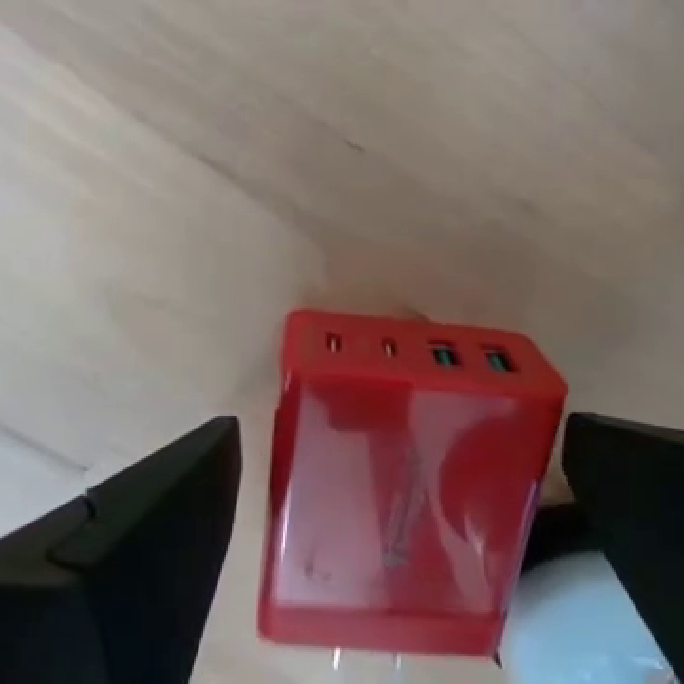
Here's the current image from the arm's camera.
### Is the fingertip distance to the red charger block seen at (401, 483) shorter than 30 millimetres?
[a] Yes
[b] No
a

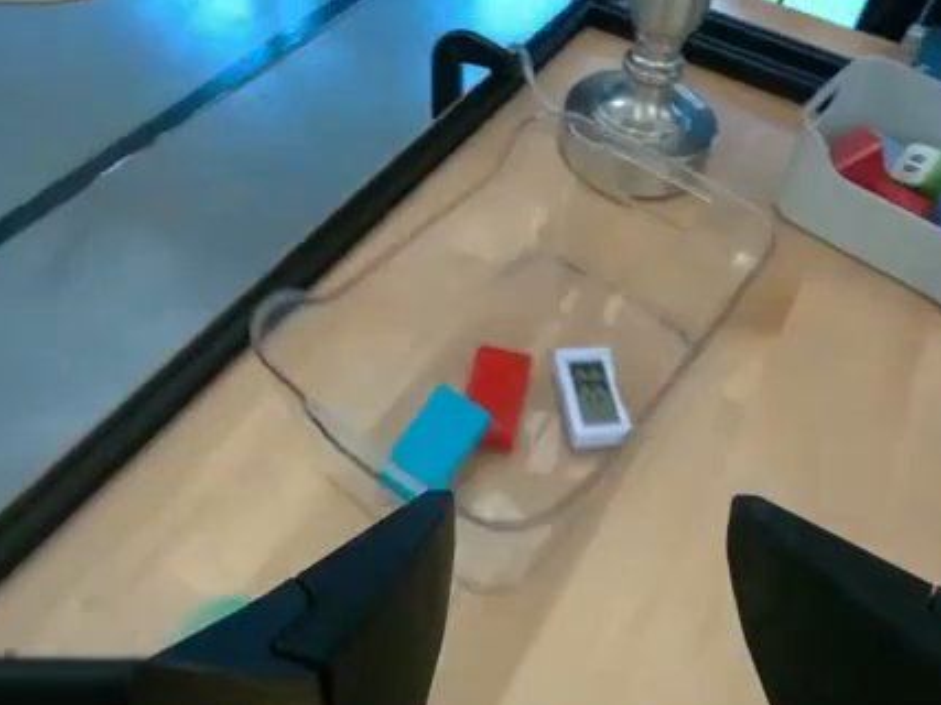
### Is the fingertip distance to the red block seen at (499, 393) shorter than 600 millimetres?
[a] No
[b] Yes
b

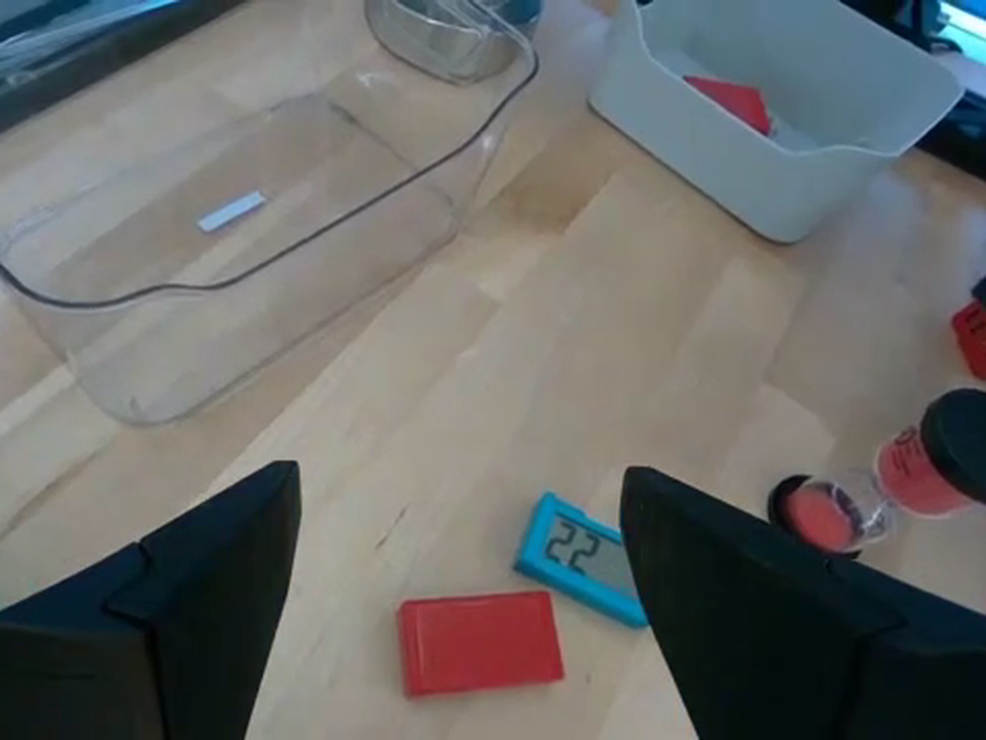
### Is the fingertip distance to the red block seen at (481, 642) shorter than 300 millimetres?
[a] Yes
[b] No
a

